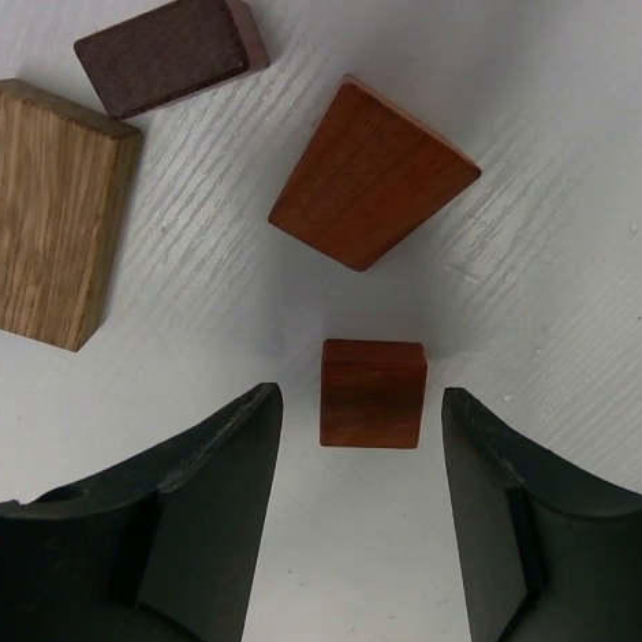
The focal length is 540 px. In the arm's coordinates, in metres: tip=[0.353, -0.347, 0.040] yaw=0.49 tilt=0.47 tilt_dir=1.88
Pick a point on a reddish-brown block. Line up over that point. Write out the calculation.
Reddish-brown block: pixel (373, 389)
Spot straight below the gripper: (361, 396)
Offset right in the picture ≈ 0.004 m
Offset up in the picture ≈ 0.003 m
Picture right, in the arm's axes = (cos(yaw), sin(yaw)) = (cos(0.49), sin(0.49)) = (0.882, 0.471)
Picture up, in the arm's axes = (-sin(yaw), cos(yaw)) = (-0.471, 0.882)
Move = offset right × picture right + offset up × picture up = 0.004 × (0.882, 0.471) + 0.003 × (-0.471, 0.882) = (0.002, 0.005) m
Goal = tip + move = (0.353, -0.347) + (0.002, 0.005) = (0.355, -0.342) m
Length of the move = √(0.002² + 0.005²) = 0.005 m
Lined up already (within 0.02 m)? 0.005 < 0.02, so yes
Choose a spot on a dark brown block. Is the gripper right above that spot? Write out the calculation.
Dark brown block: pixel (185, 47)
Spot straight below the gripper: (361, 396)
Offset right in the picture ≈ -0.032 m
Offset up in the picture ≈ 0.085 m
Picture right, in the arm's axes = (cos(yaw), sin(yaw)) = (cos(0.49), sin(0.49)) = (0.882, 0.471)
Picture up, in the arm's axes = (-sin(yaw), cos(yaw)) = (-0.471, 0.882)
Move = offset right × picture right + offset up × picture up = -0.032 × (0.882, 0.471) + 0.085 × (-0.471, 0.882) = (-0.068, 0.060) m
Goal = tip + move = (0.353, -0.347) + (-0.068, 0.060) = (0.285, -0.287) m
Length of the move = √((-0.068)² + 0.060²) = 0.091 m
Lined up (within 0.02 m)? 0.091 ≥ 0.02, so no
